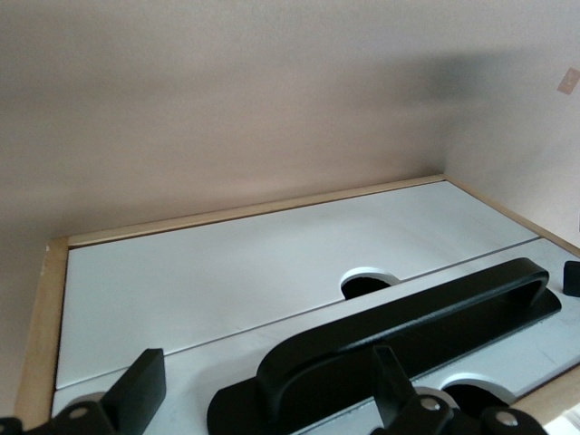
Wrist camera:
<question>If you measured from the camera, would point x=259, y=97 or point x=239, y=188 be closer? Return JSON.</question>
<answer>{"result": "point x=259, y=97"}</answer>
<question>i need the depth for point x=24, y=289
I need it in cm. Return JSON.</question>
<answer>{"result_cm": 24.8}</answer>
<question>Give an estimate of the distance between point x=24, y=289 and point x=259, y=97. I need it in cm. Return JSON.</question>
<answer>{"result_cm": 21.5}</answer>
